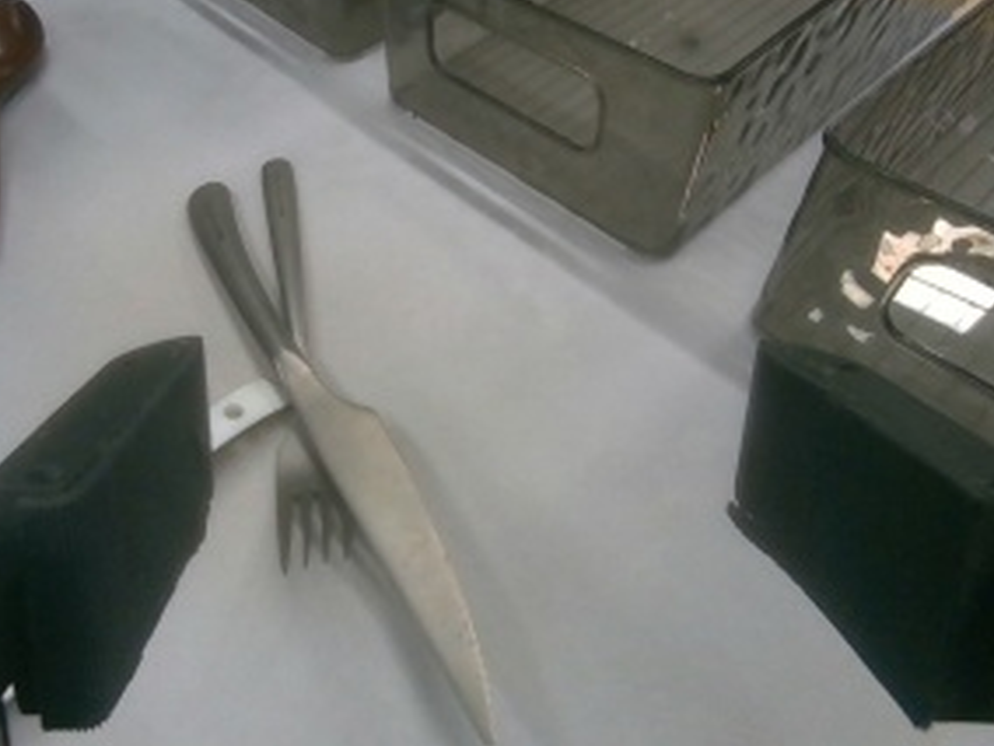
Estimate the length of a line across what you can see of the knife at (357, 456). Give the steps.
Real size ≈ 1.9 cm
Edge pixels: (331, 472), (388, 438)
Size in the image = sqrt((388 - 331)^2 + (472 - 438)^2) = 66 px
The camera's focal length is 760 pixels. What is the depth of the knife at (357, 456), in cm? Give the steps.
Depth = focal length * real size / size in the image = 760 * 1.9 / 66 = 21.9 cm
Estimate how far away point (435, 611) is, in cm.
18.4
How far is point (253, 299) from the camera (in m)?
0.27
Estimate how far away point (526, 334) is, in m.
0.26
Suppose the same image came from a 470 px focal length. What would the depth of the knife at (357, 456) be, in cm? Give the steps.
Depth = focal length * real size / size in the image = 470 * 1.9 / 66 = 13.5 cm
